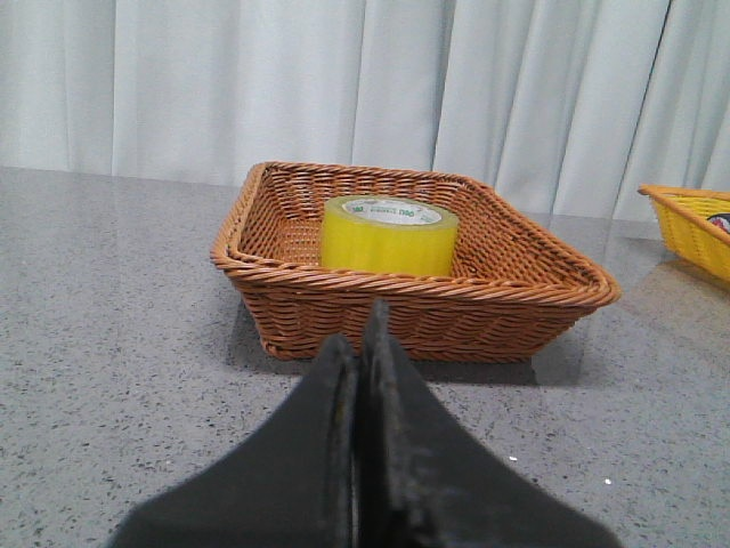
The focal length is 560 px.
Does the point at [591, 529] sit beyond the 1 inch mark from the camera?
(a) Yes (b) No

(a)

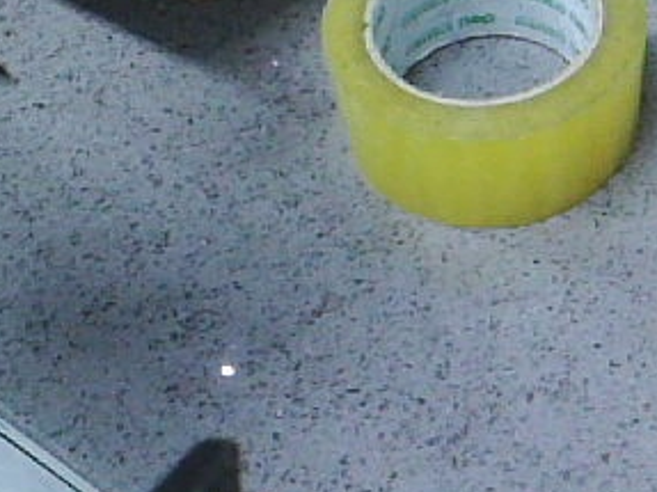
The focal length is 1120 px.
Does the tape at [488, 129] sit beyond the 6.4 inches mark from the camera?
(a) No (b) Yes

(b)

